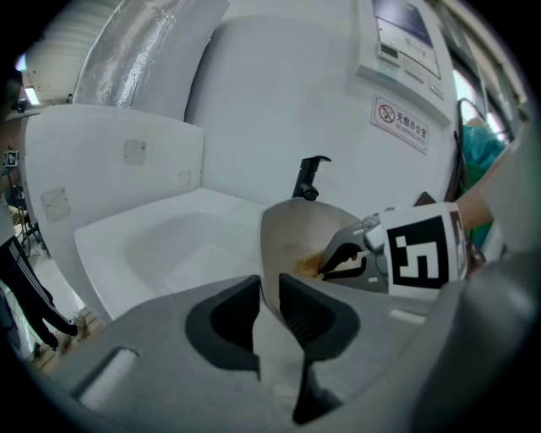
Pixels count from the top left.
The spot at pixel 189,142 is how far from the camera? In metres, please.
0.362 meters
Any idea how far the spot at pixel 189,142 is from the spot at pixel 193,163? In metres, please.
0.076 meters
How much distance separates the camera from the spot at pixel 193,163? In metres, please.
0.406 meters
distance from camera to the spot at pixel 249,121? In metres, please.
0.369 meters
